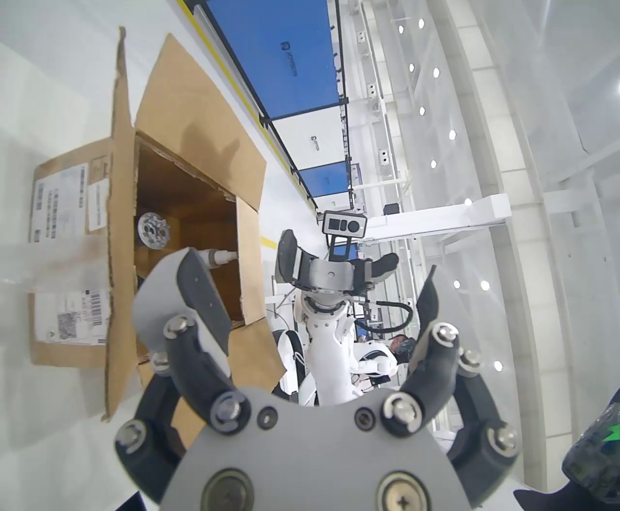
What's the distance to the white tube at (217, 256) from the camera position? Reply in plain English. It's about 430 mm away.
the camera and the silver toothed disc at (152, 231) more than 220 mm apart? Yes.
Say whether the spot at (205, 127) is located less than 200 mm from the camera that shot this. No.
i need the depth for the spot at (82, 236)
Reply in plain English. Close to 230 mm.
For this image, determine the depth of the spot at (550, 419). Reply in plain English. Roughly 3763 mm from the viewpoint.
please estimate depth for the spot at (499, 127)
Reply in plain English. Depth: 4397 mm.
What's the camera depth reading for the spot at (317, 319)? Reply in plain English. Close to 386 mm.
